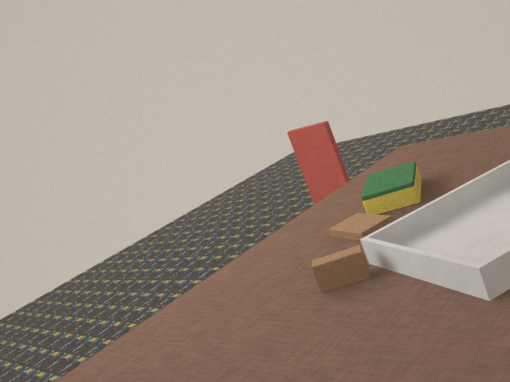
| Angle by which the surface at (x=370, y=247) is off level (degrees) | 90 degrees |
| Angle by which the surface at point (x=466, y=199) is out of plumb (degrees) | 0 degrees |
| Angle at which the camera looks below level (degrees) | 11 degrees |
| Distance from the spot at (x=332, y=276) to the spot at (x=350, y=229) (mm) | 139mm |
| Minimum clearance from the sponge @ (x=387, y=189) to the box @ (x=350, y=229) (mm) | 9mm |
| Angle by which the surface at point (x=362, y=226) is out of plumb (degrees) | 89 degrees |
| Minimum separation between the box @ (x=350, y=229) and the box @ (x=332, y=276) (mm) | 91mm |
